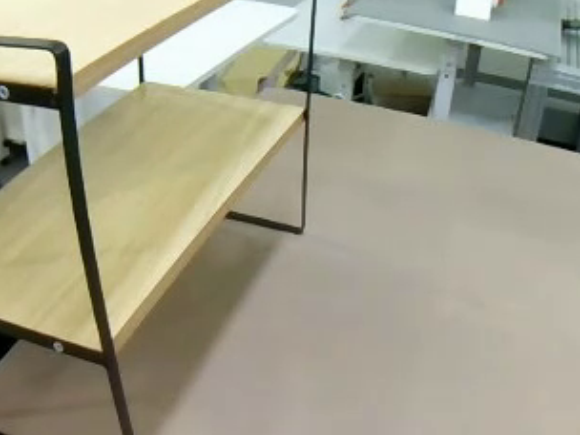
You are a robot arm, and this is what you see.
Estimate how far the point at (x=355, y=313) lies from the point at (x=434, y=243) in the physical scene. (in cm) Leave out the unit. 17.0
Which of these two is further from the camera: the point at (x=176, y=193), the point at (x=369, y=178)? point at (x=369, y=178)
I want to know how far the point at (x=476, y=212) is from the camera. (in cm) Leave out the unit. 88.5
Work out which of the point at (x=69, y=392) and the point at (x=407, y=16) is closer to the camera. point at (x=69, y=392)
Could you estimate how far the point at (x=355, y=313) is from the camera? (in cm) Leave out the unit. 71.0
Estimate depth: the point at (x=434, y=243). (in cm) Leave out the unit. 82.4
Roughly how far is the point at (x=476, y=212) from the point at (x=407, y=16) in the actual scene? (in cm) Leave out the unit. 118.1
